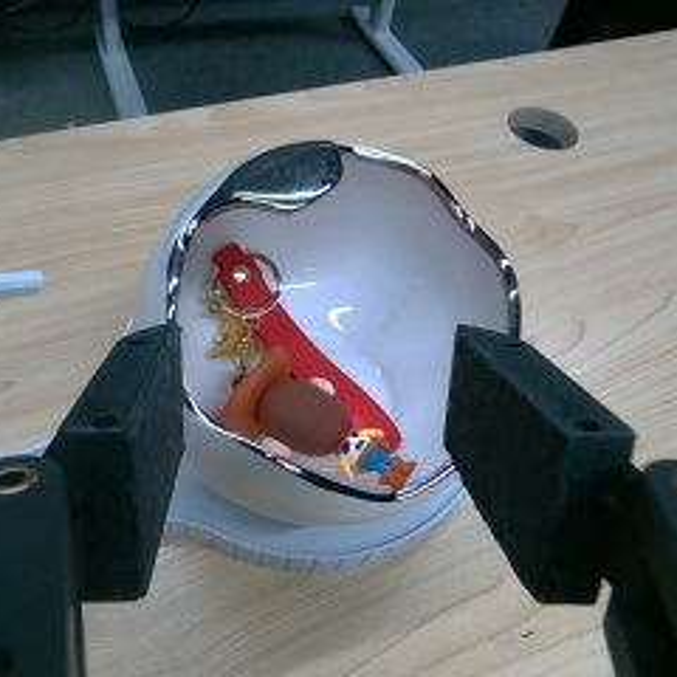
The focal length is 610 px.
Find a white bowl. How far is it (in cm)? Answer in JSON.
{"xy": [393, 269], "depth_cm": 25.8}
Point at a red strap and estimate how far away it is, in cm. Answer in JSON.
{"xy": [249, 291], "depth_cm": 25.9}
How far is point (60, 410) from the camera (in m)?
0.272
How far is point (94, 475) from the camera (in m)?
0.073
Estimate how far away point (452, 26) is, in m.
1.835
